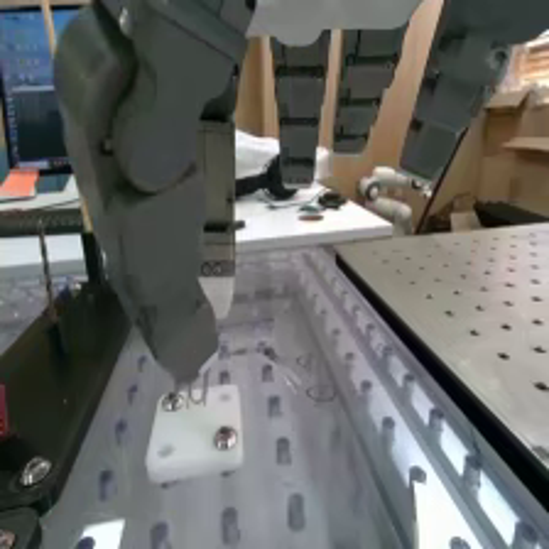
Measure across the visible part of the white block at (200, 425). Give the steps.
Real size ≈ 3.9 cm
Edge pixels: (152, 430), (242, 421)
Size in the image = √((242 - 152)² + (430 - 421)²) = 90 px
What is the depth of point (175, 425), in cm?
14.8
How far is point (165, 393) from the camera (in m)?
0.179
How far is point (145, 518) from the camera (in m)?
0.121
